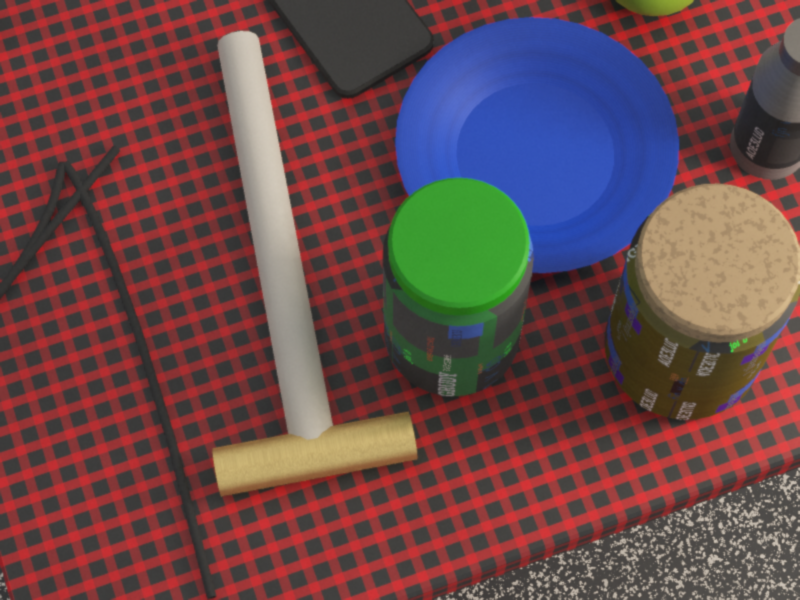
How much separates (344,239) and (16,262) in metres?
0.191

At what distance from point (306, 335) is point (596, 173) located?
0.662 ft

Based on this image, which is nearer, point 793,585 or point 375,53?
point 375,53

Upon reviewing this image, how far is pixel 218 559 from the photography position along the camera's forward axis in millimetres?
1021

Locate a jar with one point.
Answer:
(455, 285)

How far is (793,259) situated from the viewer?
93.8cm

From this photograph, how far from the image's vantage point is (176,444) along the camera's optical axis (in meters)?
1.040

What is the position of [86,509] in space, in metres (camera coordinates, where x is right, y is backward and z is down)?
(-0.174, -1.031, 0.116)

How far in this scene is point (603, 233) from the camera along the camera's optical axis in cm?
107.6

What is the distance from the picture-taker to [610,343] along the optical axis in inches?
40.77

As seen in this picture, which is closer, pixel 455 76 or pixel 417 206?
pixel 417 206

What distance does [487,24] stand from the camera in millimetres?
1119

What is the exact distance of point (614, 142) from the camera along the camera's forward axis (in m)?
1.108

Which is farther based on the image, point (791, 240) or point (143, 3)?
point (143, 3)

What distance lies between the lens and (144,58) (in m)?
1.133

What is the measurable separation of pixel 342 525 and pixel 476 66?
29.0 cm

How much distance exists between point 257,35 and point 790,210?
338 millimetres

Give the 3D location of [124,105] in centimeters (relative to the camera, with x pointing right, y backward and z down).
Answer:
(-16.6, -112.1, -11.7)
